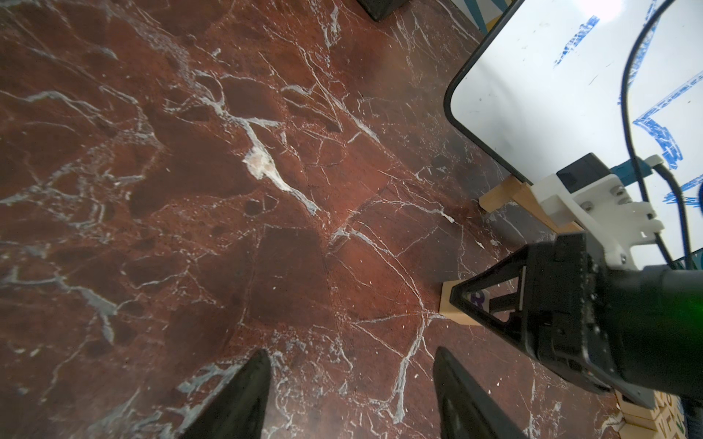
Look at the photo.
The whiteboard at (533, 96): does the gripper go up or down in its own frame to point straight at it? Move up.
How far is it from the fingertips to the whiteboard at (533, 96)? Looks like 0.253 m.
